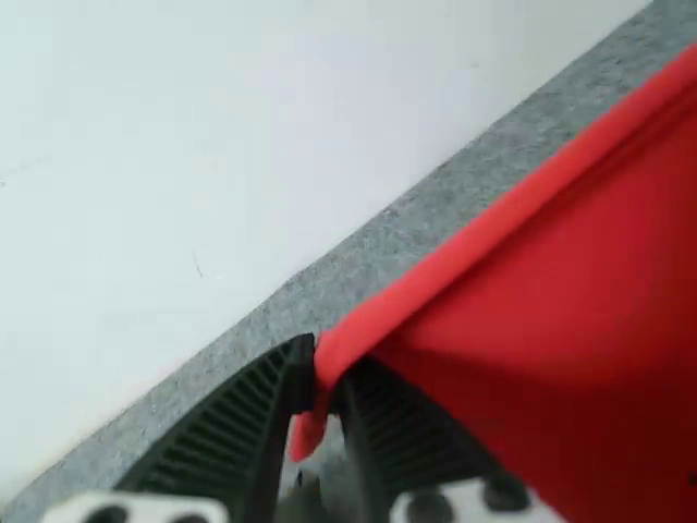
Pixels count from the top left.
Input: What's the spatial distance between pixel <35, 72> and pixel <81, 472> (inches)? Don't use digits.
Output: Thirteen inches
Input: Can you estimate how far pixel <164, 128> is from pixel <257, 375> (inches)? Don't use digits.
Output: Nine inches
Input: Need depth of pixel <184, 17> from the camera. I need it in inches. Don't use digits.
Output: Ten inches
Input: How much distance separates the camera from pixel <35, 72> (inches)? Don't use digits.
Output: Ten inches
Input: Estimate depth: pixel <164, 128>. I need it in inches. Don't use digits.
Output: Eleven inches
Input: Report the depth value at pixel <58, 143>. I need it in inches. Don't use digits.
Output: Eleven inches
